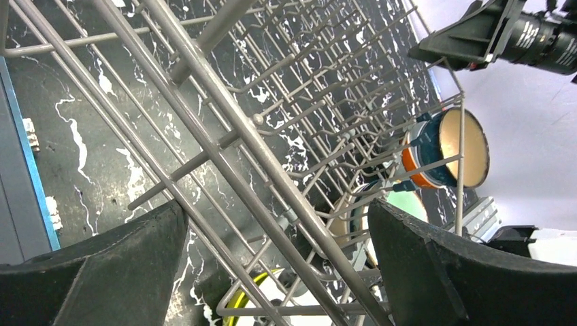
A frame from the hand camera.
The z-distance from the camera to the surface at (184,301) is 0.29 m.
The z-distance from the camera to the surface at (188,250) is 0.31 m.
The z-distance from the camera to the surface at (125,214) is 0.28 m.
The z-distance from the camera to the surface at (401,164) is 0.47 m.
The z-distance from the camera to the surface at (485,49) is 0.37 m.
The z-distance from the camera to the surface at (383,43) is 0.64 m.
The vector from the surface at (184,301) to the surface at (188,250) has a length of 0.05 m.
